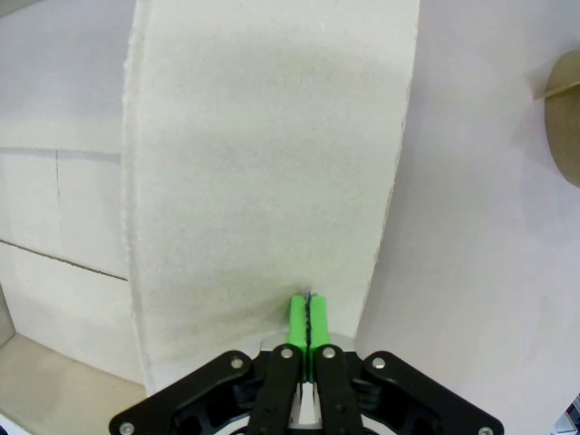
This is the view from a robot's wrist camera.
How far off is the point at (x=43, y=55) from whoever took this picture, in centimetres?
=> 17.0 centimetres.
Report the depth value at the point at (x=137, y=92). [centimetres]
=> 9.6 centimetres.
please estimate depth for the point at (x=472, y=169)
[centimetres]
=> 18.5 centimetres.
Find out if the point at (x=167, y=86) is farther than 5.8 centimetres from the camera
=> Yes.
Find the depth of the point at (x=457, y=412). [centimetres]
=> 6.8 centimetres.
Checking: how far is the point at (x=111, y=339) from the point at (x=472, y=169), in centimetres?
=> 32.0 centimetres.
